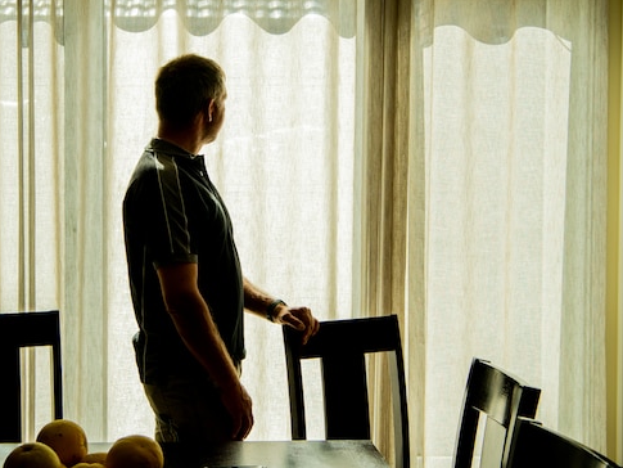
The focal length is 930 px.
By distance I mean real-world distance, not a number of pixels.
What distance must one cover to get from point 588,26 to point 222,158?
4.42 feet

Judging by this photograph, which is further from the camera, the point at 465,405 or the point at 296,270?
the point at 296,270

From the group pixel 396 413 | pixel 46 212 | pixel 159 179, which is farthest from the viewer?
pixel 46 212

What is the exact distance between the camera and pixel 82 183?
3.13 metres

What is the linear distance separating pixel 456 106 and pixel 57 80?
137cm

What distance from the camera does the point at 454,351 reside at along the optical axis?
10.8ft

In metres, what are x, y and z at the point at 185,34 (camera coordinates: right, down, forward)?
(-0.43, -0.68, 3.14)

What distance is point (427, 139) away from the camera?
10.6 feet

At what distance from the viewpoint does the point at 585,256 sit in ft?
10.8

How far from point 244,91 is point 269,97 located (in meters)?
0.09

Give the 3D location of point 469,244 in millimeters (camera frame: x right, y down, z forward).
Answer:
(547, 37, 3263)

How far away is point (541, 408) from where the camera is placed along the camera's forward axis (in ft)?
11.1

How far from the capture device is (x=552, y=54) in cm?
328

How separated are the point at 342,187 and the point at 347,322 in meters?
0.78

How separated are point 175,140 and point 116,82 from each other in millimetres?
922

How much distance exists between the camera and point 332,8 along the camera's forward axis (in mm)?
3189

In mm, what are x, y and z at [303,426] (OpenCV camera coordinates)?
(-21, 509, 2477)

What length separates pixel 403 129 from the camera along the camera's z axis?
3.20m

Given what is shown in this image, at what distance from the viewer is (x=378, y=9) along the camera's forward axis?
10.5ft

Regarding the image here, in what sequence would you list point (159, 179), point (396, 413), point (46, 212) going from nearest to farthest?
point (159, 179)
point (396, 413)
point (46, 212)

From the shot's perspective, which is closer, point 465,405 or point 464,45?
point 465,405

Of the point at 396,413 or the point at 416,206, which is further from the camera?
the point at 416,206

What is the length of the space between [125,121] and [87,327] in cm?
72
